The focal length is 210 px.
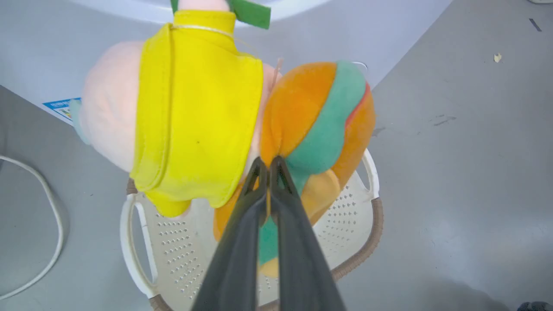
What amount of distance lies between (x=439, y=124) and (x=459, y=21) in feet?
1.296

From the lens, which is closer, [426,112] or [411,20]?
[411,20]

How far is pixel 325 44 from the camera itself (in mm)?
329

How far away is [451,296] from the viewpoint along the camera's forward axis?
406 millimetres

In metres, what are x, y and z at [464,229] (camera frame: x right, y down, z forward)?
(0.412, 0.146, 0.453)

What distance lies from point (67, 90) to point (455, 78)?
2.861 ft

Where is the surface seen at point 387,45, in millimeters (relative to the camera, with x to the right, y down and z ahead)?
(189, -203, 361)

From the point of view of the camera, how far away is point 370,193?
0.289 m

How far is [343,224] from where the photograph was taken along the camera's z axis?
1.115 ft

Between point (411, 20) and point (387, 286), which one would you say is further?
point (387, 286)

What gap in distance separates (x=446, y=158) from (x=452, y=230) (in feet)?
0.560

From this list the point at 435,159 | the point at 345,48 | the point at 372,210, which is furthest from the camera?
the point at 435,159

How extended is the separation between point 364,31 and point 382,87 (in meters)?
0.267

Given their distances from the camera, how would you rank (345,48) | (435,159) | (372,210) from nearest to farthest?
(372,210)
(345,48)
(435,159)

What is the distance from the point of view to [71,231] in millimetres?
393

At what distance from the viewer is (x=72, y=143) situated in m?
0.437

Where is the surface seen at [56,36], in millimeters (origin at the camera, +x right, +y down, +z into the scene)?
(-250, -144, 224)

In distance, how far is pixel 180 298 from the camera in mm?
269

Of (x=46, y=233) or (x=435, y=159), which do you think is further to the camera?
(x=435, y=159)

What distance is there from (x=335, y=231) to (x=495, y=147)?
530mm

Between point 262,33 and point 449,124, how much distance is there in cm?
53.8

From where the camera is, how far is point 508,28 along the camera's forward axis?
0.665 metres

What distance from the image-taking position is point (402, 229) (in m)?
0.445
